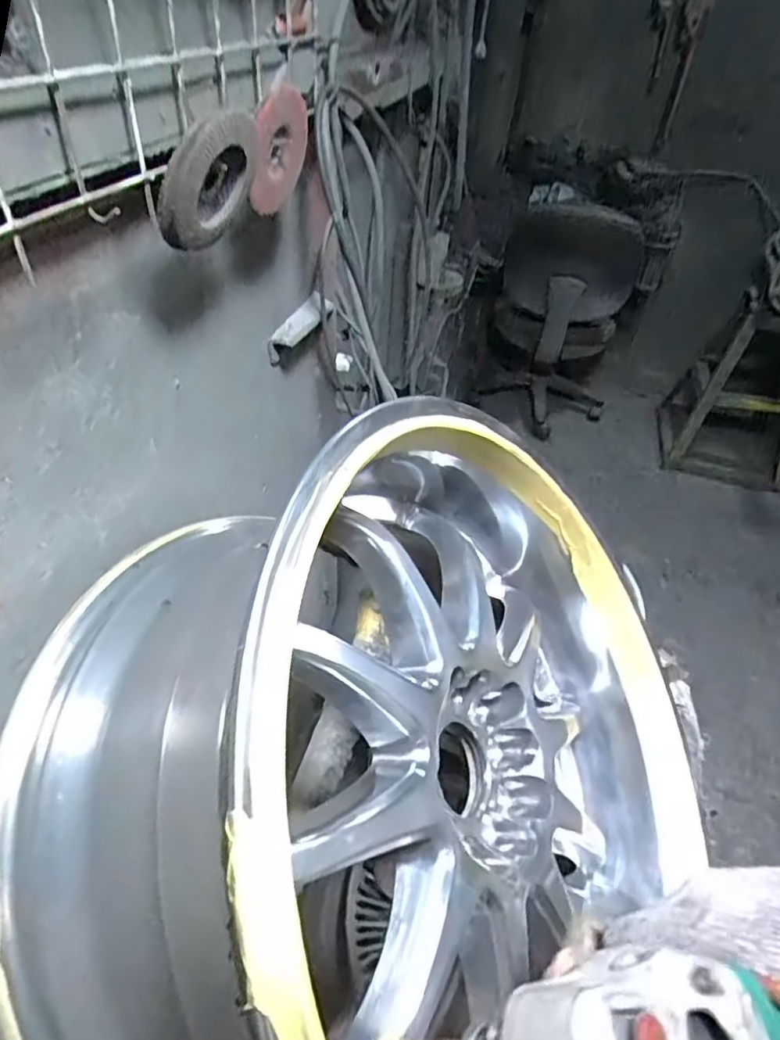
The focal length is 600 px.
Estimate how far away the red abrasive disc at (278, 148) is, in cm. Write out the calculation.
Opposite edges: (284, 82), (273, 215)
Real span ≈ 11.5 cm
Span in pixels = √((284 − 273)² + (215 − 82)²) = 133 px
Depth = focal length × real span / span in pixels = 600 × 11.5 / 133 = 51.9 cm
